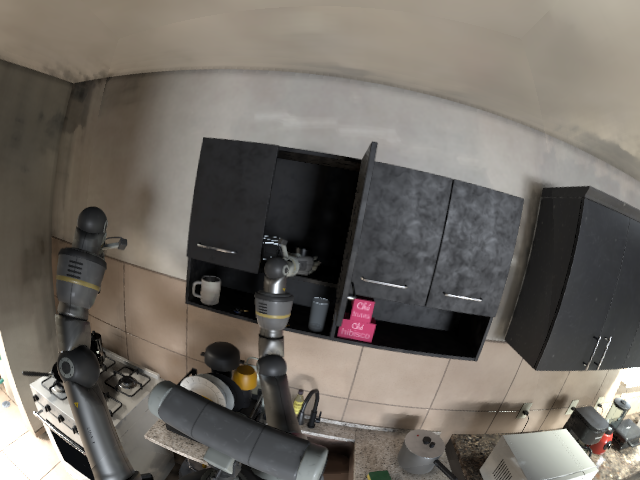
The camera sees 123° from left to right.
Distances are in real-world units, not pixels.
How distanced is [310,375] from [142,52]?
175.5 cm

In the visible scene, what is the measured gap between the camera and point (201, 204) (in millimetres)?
1022

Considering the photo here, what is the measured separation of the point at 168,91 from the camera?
1274 millimetres

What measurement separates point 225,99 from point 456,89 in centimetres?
103.0

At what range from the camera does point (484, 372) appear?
1281mm

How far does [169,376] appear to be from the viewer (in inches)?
58.22

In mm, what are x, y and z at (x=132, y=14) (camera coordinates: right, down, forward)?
(-651, -783, 676)

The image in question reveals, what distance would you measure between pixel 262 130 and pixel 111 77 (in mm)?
1115

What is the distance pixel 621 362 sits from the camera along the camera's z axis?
2.832 feet

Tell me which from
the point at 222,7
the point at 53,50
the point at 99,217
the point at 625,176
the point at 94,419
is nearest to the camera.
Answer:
the point at 94,419

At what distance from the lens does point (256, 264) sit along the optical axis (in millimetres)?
1028

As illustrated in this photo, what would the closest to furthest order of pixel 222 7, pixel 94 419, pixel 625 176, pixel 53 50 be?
pixel 94 419
pixel 222 7
pixel 53 50
pixel 625 176

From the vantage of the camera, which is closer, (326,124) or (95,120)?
(326,124)

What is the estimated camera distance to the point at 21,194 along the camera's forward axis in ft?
3.809

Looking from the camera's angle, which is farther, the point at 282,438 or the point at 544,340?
the point at 544,340

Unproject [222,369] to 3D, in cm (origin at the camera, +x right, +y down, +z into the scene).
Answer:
(-42.2, 56.0, 115.8)

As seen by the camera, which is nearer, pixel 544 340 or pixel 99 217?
pixel 99 217

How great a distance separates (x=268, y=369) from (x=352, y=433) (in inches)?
34.68

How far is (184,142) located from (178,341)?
1.044 meters

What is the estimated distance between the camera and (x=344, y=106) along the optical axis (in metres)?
1.204

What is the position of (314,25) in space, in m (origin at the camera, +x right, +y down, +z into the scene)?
(-0.017, -0.682, 0.777)

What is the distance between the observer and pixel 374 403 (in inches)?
53.59

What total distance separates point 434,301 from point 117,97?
191.7cm
